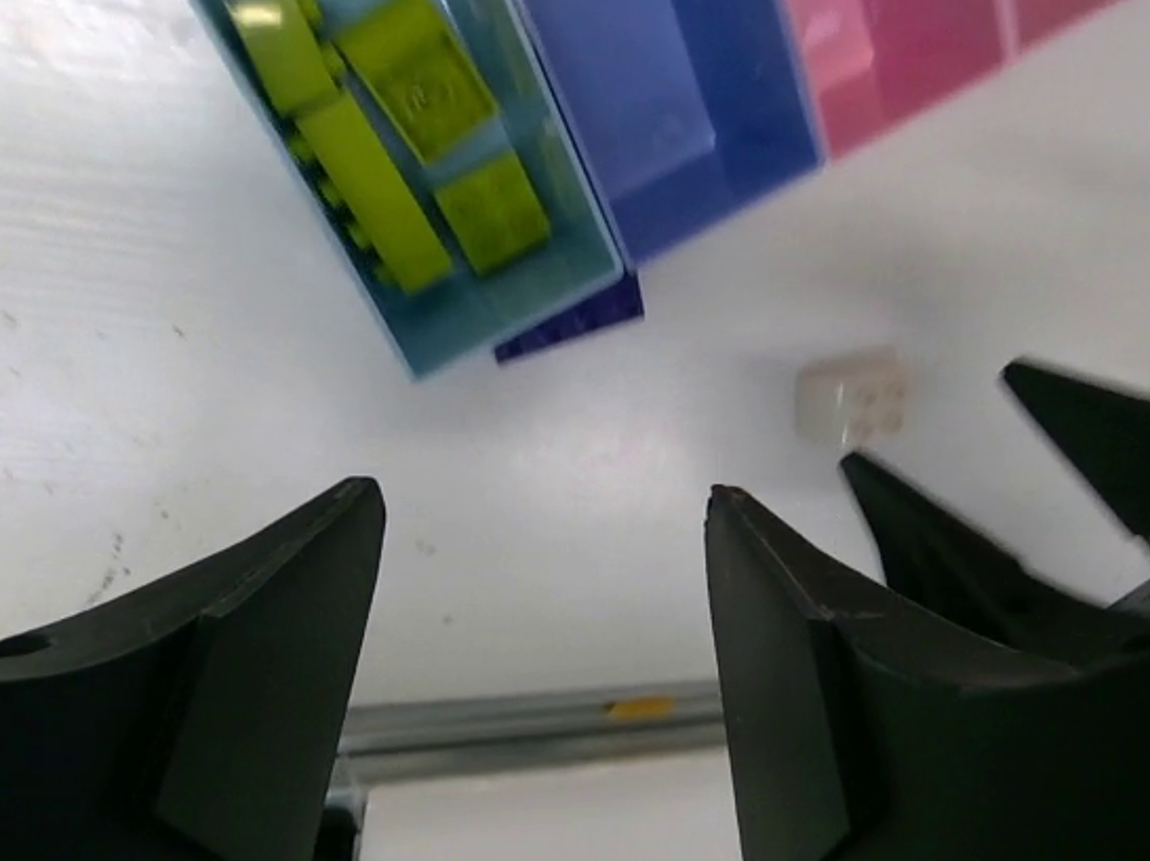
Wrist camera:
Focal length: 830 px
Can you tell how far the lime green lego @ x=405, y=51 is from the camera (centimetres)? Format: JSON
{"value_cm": 25.7}
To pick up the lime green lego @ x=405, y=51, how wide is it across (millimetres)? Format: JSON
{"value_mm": 31}
